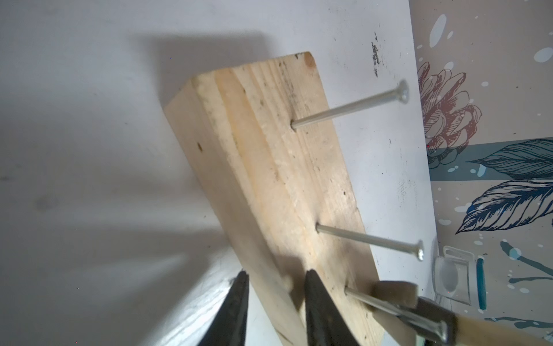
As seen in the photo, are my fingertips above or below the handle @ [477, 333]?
above

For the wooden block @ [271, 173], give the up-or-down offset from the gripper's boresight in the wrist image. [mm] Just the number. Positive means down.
-47

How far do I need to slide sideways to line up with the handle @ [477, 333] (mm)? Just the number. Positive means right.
111

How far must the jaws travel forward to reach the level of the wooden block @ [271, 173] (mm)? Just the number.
15

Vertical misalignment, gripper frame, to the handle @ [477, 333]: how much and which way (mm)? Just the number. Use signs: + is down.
36

